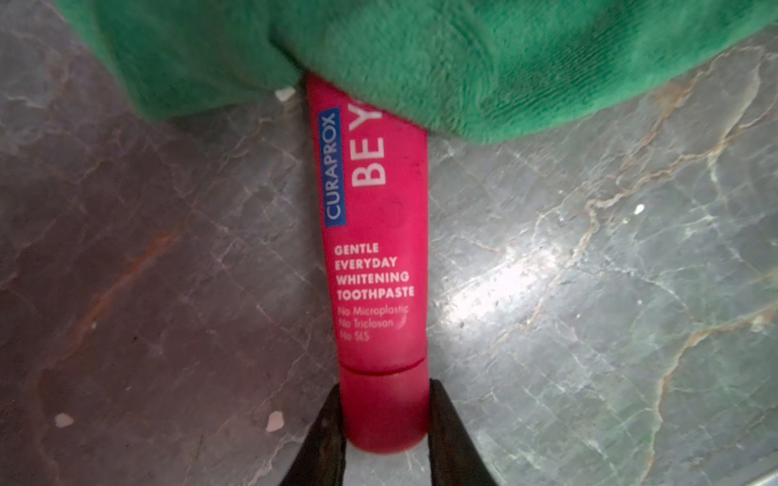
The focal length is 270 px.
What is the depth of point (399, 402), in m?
0.076
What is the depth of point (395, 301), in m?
0.076
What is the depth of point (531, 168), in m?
0.100
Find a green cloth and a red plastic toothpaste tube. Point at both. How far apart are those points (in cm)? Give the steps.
Green cloth: at (487, 69), depth ≈ 8.4 cm
Red plastic toothpaste tube: at (368, 146), depth ≈ 7.7 cm
Gap across the image ≈ 4.4 cm
Depth gap = 8.4 - 7.7 = 0.7 cm
Straight-line distance = √(gap across the image² + depth gap²) = √(4.4² + 0.7²) = 4.5 cm
